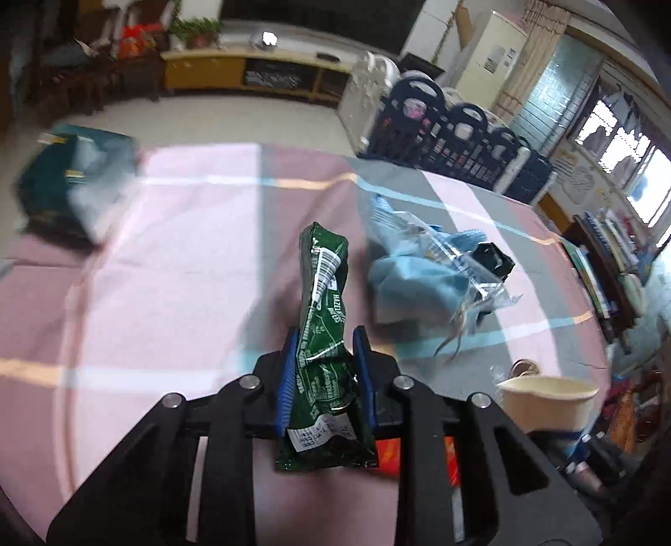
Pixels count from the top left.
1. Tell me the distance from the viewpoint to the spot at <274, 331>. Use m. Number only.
0.162
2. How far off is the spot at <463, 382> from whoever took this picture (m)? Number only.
0.180
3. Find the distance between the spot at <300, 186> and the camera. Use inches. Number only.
10.6
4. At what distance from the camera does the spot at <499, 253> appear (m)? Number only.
0.204
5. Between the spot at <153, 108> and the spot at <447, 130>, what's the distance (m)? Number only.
1.999
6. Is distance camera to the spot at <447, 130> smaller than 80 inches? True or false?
True
